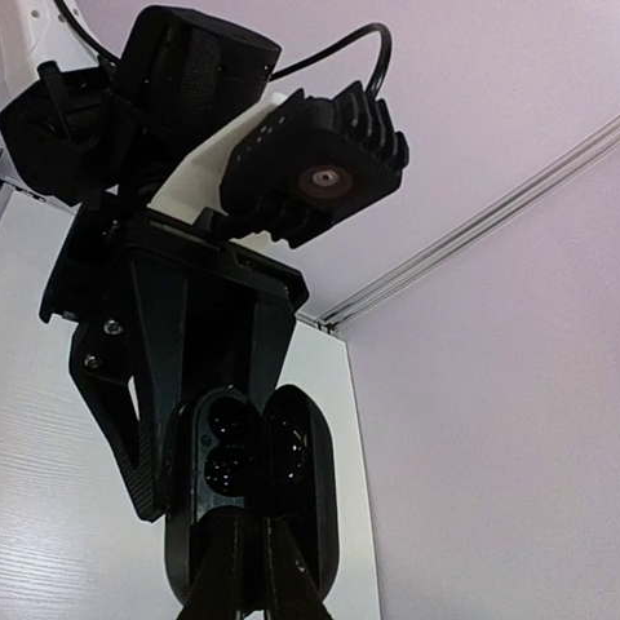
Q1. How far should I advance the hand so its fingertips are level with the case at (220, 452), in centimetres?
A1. ~2.5 centimetres

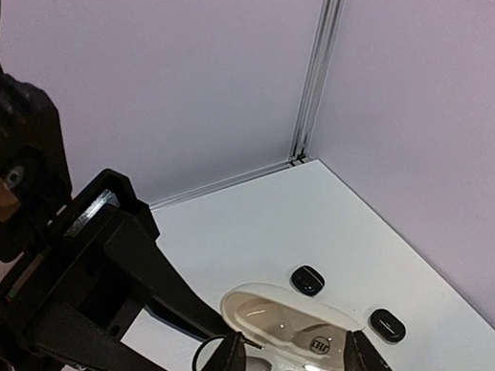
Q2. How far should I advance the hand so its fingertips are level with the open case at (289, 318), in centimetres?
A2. ~1.7 centimetres

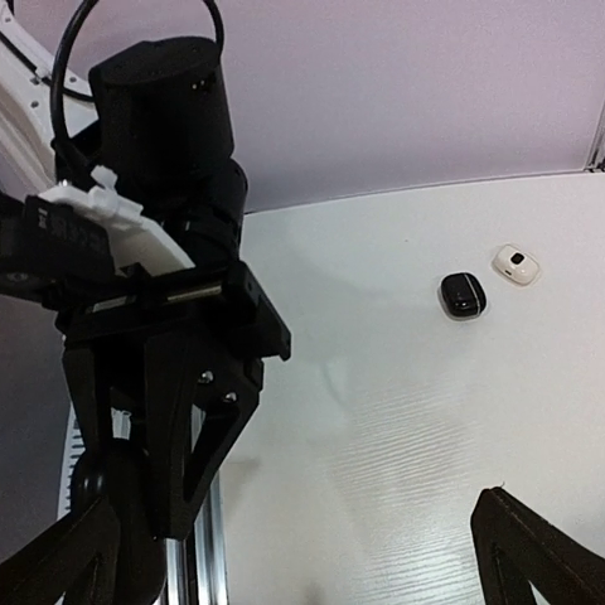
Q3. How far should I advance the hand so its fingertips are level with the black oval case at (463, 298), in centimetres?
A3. ~32.8 centimetres

